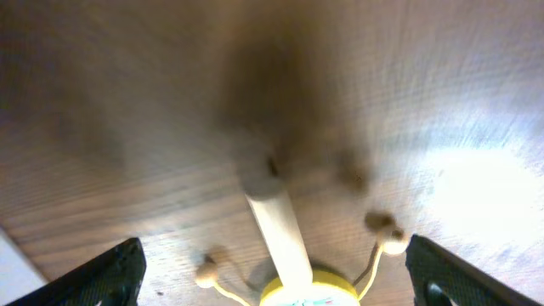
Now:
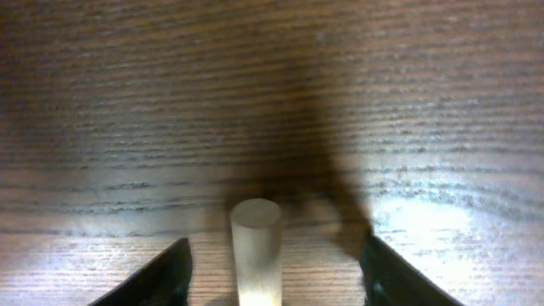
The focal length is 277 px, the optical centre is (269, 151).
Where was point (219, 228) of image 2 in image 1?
[246, 208]
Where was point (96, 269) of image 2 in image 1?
[165, 258]
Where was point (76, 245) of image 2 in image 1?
[148, 243]
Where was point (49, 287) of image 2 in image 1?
hidden
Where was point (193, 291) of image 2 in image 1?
[239, 261]
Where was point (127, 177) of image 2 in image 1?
[169, 184]
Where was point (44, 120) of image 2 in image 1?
[101, 156]
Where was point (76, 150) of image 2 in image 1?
[128, 173]
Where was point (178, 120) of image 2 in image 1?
[194, 133]
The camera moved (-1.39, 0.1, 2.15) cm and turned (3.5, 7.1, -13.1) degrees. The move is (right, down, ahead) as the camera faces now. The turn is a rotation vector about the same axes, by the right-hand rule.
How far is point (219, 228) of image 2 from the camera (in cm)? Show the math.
Same point in image 1: (246, 208)
Lens distortion: small
Without the rotation = (246, 208) rotated by (-3.5, -7.1, 13.1) degrees = (196, 216)
Parallax in x = 196 - 219 = -23 px
Pixels from centre = 196 - 269 = -73 px
Depth = (focal length · move right - pixels from centre · move ahead) / parallax = (277 · (-1.39) - (-73) · 2.15) / (-23) = (-385.03 - (-156.95)) / (-23) = -228.08 / (-23) = 9.9 cm
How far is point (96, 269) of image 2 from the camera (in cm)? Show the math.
Same point in image 1: (165, 258)
Lens distortion: small
Without the rotation = (165, 258) rotated by (-3.5, -7.1, 13.1) degrees = (95, 252)
Parallax in y = 252 - 269 = -17 px
Pixels from centre = 252 - 151 = 101 px
Depth = (focal length · move down - pixels from centre · move ahead) / parallax = (277 · 0.1 - 101 · 2.15) / (-17) = (27.7 - 217.15) / (-17) = -189.45 / (-17) = 11.1 cm
